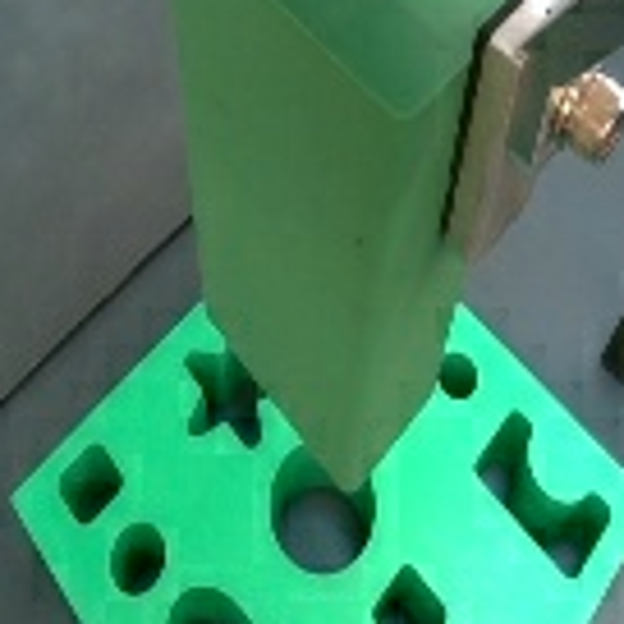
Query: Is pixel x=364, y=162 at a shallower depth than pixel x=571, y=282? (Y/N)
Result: Y
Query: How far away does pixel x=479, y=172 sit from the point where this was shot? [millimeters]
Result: 117
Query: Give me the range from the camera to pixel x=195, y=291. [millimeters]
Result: 466
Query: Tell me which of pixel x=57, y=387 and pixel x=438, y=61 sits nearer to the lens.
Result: pixel x=438, y=61
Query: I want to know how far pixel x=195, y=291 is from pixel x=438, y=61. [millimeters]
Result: 372
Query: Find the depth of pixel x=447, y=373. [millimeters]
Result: 414
